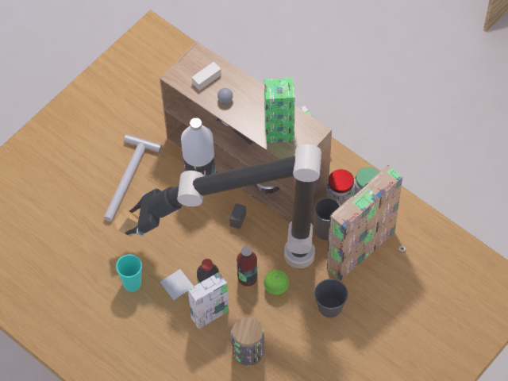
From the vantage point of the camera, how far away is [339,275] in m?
4.141

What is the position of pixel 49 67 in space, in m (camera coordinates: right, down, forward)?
(-0.737, -0.445, 5.422)

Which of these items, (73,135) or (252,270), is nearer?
(252,270)

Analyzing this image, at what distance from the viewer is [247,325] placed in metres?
3.952

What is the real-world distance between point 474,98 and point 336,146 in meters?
1.106

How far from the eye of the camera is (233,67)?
4.151m

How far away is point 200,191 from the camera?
3.912 m

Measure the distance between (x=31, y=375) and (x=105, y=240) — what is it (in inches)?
31.26

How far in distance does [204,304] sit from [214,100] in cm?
55.8

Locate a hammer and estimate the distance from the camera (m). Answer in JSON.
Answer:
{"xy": [130, 170], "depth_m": 4.322}

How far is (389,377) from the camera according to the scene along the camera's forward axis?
401.6 centimetres

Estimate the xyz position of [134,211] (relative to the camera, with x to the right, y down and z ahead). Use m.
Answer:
(-0.329, 0.058, 4.137)

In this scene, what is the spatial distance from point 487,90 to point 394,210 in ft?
4.509

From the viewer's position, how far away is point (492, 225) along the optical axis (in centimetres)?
507.1

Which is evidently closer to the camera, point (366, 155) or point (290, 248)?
point (290, 248)

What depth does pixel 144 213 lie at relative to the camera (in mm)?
4048

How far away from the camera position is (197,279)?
4.068 metres

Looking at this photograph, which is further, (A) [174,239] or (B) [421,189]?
(B) [421,189]
